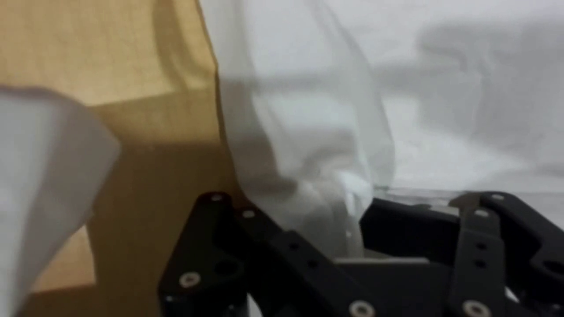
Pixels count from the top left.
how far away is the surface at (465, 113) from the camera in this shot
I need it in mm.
144 millimeters
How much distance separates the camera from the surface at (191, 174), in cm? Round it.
15 centimeters
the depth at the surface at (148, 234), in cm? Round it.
15 centimeters
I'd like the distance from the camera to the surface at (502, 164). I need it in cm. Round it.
14 centimeters
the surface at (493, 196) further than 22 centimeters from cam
No
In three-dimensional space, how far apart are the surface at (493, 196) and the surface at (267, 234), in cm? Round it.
9 centimeters
